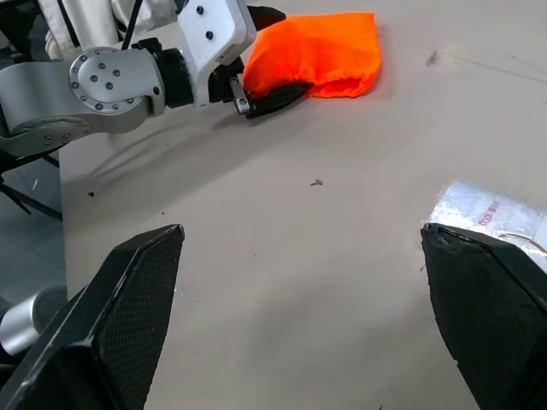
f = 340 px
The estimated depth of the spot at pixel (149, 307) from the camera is 7.3 cm.
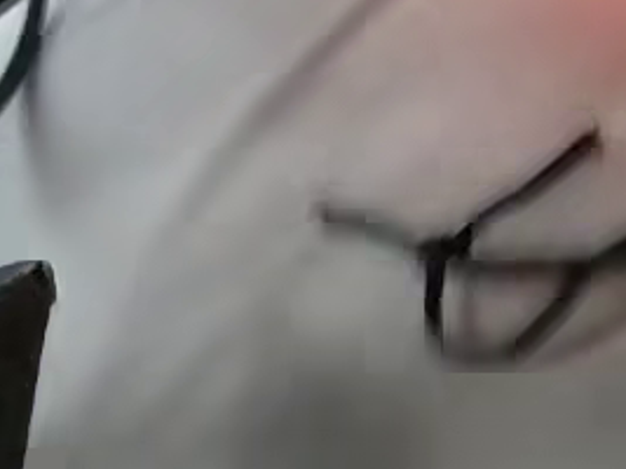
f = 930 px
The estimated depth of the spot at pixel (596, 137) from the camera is 11.8 cm.
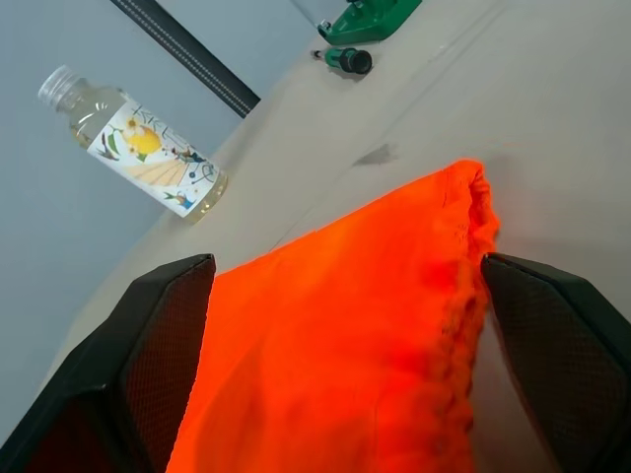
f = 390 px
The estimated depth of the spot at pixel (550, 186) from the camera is 11.2 cm.
